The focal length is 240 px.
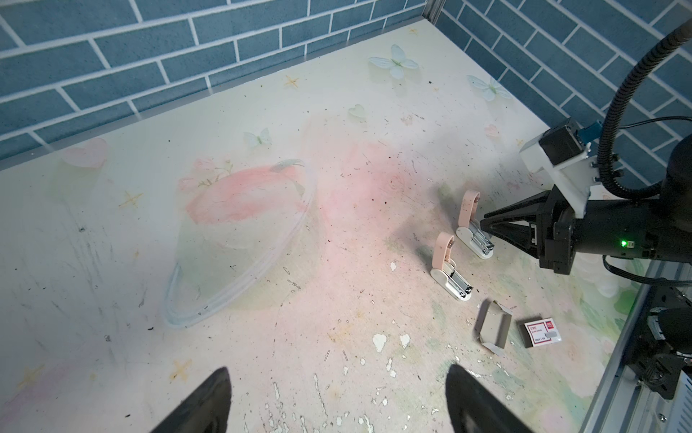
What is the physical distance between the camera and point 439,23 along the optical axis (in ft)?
2.185

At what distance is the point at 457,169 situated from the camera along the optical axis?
45.6 centimetres

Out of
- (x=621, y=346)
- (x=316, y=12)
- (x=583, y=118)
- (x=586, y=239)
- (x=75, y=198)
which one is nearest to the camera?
(x=586, y=239)

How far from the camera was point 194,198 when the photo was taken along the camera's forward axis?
0.339 m

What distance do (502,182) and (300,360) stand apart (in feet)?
1.531

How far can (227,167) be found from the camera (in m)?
0.366

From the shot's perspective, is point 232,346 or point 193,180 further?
point 193,180

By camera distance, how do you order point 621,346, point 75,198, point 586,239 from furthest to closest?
point 621,346 → point 75,198 → point 586,239

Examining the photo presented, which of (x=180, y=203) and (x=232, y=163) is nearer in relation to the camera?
(x=180, y=203)

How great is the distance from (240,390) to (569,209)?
0.408m

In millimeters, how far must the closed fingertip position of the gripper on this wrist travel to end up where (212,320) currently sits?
246

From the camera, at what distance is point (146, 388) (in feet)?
0.829

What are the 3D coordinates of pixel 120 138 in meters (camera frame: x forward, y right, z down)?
(0.352, -0.314, -0.132)

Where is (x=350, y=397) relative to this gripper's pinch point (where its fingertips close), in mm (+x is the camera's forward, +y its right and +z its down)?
(190, 17, 126)

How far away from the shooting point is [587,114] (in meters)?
0.552

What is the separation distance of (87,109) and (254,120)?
0.228 meters

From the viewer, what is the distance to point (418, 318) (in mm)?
335

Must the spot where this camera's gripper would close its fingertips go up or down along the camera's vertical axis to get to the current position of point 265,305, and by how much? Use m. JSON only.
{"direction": "down", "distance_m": 0.031}

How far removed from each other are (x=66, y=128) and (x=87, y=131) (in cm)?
2.3

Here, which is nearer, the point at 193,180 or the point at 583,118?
the point at 193,180

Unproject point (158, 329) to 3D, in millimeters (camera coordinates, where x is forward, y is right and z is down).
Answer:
(274, -202, 99)

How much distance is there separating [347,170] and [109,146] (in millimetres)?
345

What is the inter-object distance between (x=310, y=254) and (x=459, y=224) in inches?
9.05

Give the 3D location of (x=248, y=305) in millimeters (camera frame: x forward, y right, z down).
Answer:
(300, -109, 81)

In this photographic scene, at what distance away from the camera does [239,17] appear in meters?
0.388

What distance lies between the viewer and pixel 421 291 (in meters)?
0.351

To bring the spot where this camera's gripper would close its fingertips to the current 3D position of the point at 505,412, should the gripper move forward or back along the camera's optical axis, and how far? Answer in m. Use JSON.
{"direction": "back", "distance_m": 0.025}
